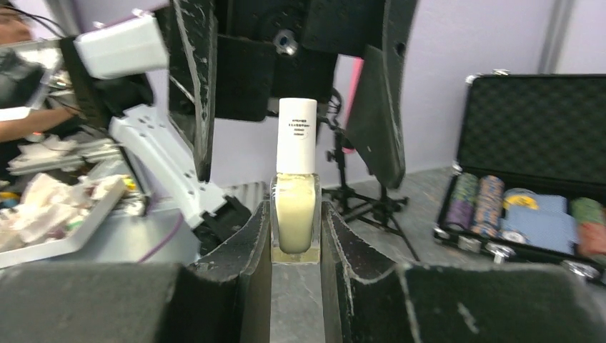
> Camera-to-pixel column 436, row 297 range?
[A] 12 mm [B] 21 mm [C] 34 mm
C
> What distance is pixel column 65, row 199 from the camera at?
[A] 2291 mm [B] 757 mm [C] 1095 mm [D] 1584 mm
B
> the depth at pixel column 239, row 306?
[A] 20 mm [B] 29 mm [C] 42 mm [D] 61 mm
D
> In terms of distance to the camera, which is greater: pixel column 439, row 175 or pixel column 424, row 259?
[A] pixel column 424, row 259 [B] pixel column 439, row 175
B
